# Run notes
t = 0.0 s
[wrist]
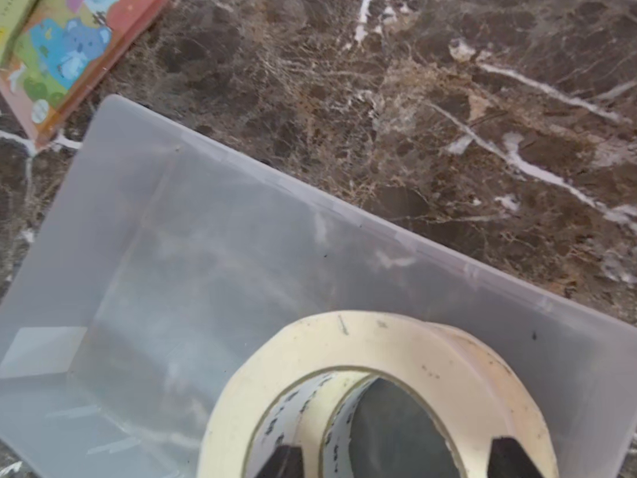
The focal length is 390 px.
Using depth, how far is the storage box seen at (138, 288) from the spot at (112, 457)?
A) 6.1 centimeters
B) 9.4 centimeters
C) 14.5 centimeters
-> B)
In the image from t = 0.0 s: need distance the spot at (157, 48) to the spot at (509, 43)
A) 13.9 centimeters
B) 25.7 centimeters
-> B)
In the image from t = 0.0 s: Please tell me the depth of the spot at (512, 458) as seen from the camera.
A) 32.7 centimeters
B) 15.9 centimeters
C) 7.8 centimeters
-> C)
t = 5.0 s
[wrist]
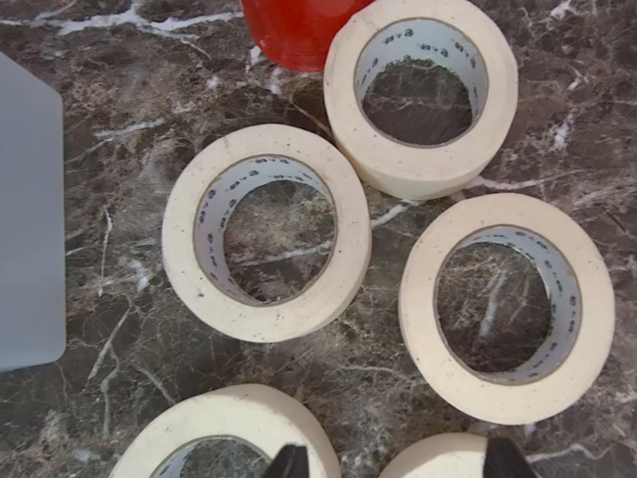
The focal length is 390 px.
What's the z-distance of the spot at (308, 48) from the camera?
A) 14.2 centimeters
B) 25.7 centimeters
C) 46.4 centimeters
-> B)
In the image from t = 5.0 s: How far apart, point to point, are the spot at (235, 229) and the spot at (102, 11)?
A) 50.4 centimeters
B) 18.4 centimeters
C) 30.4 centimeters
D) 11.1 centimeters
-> B)
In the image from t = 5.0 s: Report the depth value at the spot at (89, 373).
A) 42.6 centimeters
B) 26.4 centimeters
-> B)
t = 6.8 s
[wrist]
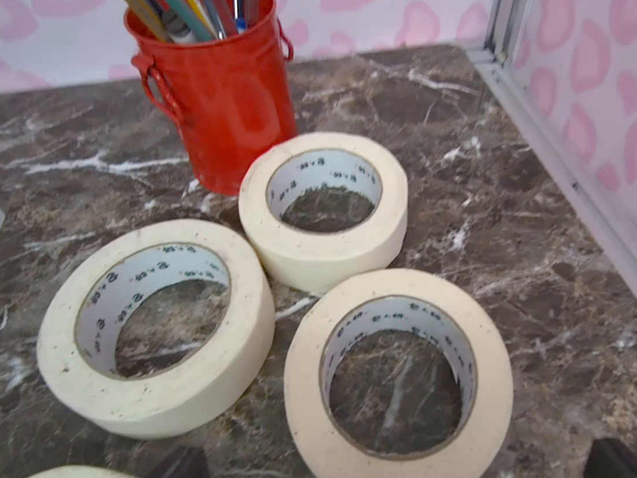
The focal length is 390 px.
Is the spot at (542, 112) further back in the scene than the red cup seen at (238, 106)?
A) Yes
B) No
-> A)
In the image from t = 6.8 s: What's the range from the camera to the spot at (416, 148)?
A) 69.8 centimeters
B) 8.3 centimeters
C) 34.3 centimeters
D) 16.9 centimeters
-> C)
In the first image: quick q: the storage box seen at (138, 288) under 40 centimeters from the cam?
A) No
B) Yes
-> B)
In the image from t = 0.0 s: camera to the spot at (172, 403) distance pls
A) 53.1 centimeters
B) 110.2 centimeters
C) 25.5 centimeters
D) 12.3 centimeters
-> C)
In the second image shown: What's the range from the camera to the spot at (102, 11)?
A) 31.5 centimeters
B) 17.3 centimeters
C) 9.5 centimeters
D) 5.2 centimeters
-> A)
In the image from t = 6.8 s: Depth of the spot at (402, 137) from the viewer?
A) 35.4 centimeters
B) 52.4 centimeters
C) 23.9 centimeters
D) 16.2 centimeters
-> A)
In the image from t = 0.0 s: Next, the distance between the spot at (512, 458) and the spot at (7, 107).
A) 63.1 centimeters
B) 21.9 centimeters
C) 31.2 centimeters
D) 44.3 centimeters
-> D)
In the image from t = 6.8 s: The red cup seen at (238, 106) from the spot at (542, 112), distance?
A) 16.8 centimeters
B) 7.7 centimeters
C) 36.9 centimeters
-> C)
